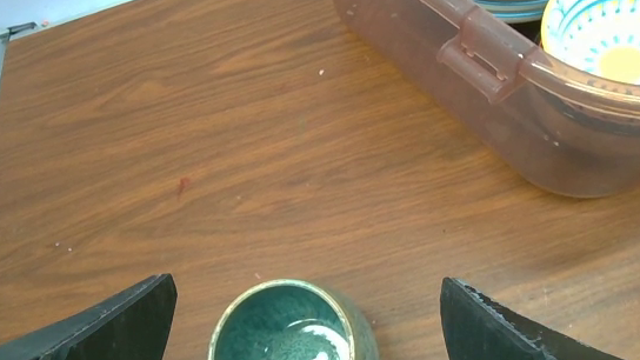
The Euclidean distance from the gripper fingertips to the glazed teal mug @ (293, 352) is 0.212 m.
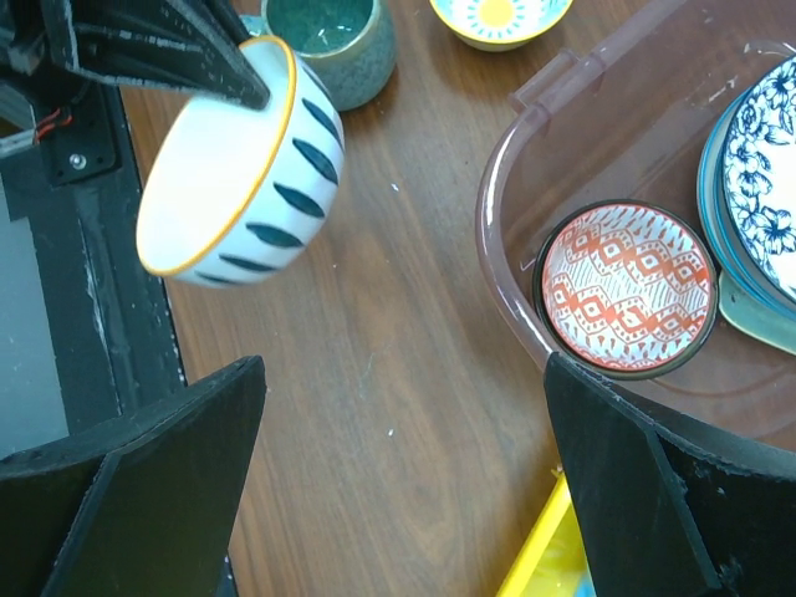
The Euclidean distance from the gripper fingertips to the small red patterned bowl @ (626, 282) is 0.295 m.
